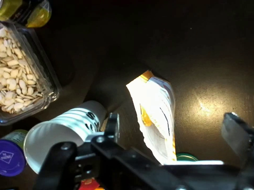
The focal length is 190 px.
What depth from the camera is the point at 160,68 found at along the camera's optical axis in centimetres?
40.2

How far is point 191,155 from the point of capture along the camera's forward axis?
0.441 metres

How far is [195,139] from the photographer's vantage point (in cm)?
43.1

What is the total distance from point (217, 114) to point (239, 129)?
303mm

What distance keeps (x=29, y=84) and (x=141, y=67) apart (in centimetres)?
23.7

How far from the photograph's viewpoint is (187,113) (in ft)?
1.375

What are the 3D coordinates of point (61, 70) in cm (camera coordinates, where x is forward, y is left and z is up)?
(43.4, 14.5, 5.3)

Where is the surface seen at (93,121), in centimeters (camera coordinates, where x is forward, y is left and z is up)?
(34.6, 6.0, -4.8)

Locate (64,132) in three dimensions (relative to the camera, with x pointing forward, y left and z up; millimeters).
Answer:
(354, 112, -68)

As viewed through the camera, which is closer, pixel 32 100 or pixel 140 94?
pixel 140 94

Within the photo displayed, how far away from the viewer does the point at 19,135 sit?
1.499 feet

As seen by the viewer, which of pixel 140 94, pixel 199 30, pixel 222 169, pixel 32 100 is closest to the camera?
pixel 222 169

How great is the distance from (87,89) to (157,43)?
18.3 centimetres

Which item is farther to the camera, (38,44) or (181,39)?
(38,44)

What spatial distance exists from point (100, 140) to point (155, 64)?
0.310m

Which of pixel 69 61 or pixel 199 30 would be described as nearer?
pixel 199 30

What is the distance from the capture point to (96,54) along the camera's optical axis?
0.414m

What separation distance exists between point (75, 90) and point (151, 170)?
383 millimetres

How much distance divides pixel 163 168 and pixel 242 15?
38.6cm

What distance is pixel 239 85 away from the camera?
0.388m

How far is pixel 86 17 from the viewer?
0.399 metres

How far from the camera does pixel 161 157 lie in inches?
10.73

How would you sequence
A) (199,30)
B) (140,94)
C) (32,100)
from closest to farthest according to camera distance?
(140,94) → (199,30) → (32,100)
